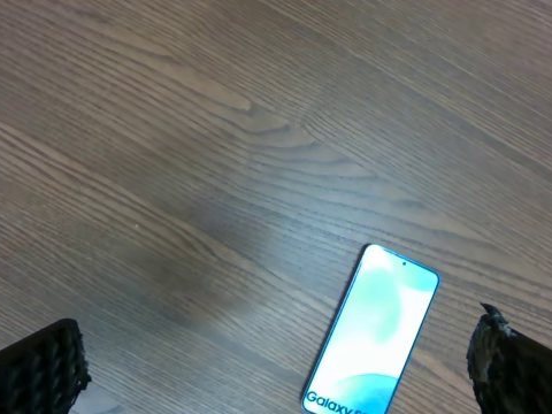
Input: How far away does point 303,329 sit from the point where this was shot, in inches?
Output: 13 inches
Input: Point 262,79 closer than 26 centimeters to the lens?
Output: No
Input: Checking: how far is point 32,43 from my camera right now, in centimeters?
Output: 32 centimeters
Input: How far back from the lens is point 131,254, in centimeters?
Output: 32 centimeters
